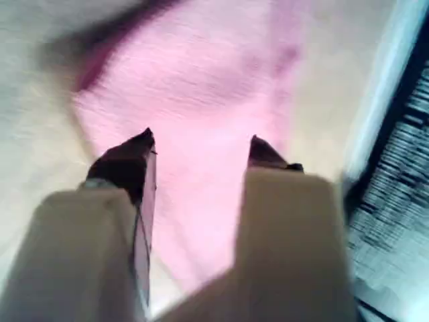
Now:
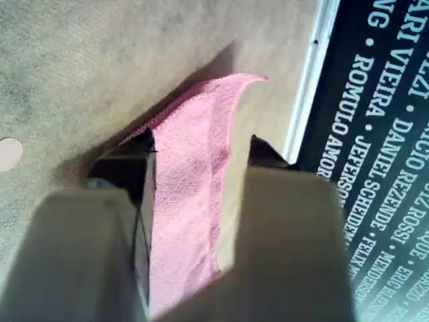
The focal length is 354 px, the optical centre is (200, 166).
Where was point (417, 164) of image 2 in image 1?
out of view
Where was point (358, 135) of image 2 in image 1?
out of view
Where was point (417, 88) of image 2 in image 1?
out of view
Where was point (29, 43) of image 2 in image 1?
out of view
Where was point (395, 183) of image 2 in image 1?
out of view
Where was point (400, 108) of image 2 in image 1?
out of view
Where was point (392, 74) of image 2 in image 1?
out of view
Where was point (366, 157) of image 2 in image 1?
out of view
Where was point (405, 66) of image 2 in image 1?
out of view
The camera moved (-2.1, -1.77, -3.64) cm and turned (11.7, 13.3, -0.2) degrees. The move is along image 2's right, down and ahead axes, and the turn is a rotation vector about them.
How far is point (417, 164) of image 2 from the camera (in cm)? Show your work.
Same point in image 1: out of view, so can't triangulate
Estimated depth ≈ 57.2 cm
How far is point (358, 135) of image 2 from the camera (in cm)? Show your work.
Same point in image 1: out of view, so can't triangulate
Estimated depth ≈ 59.3 cm
